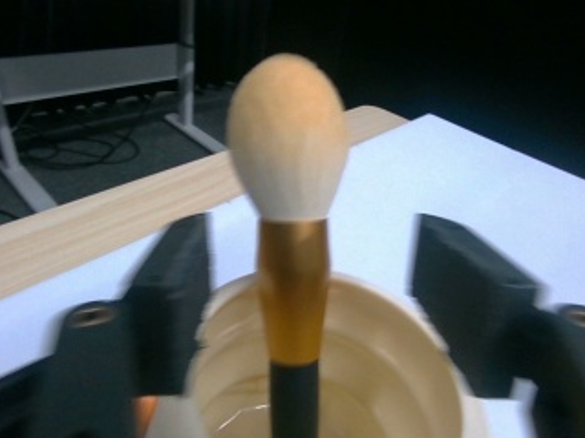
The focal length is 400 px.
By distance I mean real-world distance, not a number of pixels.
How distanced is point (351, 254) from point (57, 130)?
1.77m

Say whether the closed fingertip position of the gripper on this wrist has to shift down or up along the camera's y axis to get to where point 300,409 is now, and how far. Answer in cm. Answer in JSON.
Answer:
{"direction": "down", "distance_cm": 5.1}

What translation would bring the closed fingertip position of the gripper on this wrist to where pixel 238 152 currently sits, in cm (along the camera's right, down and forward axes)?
(-2.0, -2.4, -0.9)

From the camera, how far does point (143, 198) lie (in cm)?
36.0

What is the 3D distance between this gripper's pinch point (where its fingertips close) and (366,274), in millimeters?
198

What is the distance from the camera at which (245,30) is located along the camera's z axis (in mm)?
2230

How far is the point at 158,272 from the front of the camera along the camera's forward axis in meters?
0.07

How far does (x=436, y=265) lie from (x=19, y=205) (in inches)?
59.05

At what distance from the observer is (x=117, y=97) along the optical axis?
1.94 m

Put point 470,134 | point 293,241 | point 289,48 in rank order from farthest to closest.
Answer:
point 289,48
point 470,134
point 293,241

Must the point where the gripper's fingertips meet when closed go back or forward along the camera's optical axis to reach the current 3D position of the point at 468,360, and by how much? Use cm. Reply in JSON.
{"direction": "back", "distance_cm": 3.1}

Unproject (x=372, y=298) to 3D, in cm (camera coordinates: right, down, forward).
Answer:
(2.9, 2.9, 14.7)

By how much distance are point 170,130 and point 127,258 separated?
1692mm

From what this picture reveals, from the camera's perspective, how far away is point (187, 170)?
16.15 inches

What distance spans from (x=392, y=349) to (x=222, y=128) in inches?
74.45

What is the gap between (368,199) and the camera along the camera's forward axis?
0.39m

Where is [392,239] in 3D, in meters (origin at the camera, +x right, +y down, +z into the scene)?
(0.085, 0.018, 0.342)

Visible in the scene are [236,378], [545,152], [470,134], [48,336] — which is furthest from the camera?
[545,152]

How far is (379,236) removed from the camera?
34.3 centimetres

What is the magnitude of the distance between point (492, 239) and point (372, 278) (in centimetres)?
14.5

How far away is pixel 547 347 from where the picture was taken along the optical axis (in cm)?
6.7

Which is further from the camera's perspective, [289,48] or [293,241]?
[289,48]

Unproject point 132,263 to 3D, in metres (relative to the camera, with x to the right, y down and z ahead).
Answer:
(-0.111, 0.031, 0.270)

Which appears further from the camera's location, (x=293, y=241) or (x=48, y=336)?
(x=48, y=336)

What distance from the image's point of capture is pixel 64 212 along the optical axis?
0.33 m

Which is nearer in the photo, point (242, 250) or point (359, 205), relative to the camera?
point (242, 250)

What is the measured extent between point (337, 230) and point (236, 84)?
7.353ft
